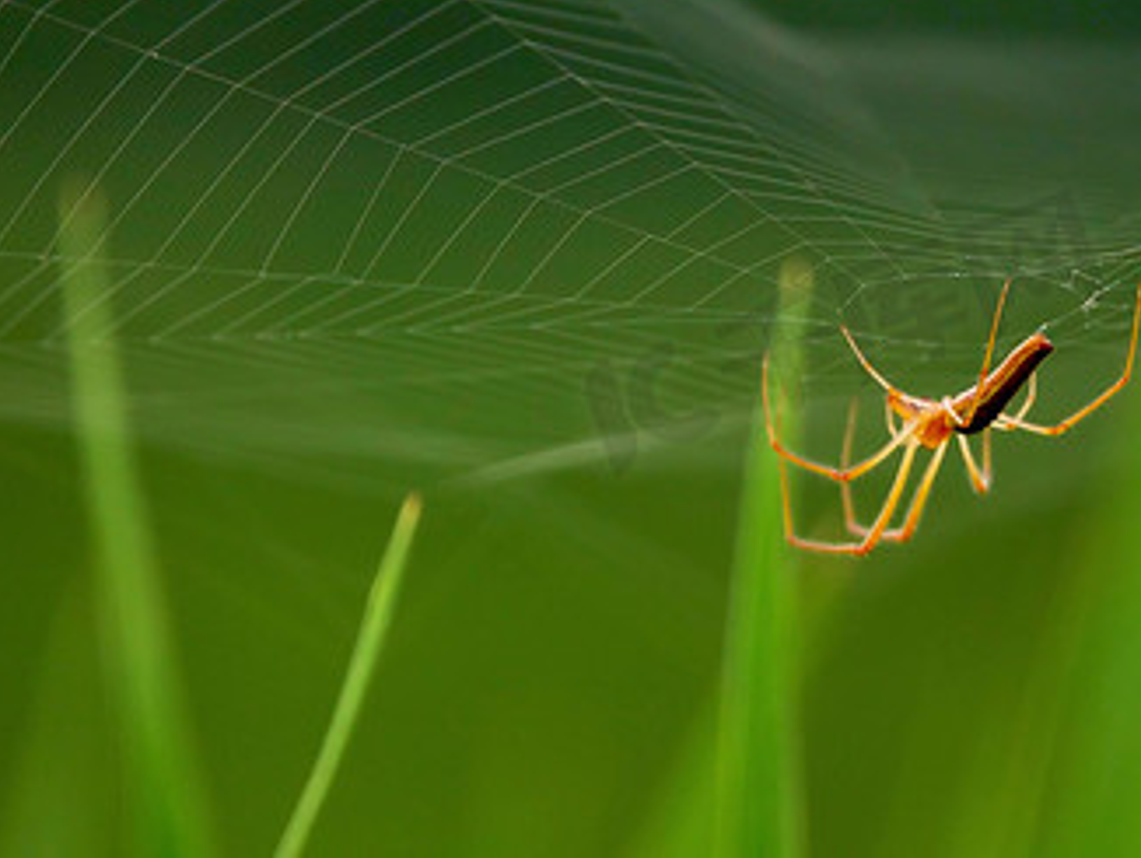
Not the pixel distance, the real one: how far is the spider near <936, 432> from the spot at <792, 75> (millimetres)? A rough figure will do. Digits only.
33
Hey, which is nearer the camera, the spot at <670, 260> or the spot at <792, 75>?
spot at <792, 75>
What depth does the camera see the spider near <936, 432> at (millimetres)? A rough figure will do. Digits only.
202
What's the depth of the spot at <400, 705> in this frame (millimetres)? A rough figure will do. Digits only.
260
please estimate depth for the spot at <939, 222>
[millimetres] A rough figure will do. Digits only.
191
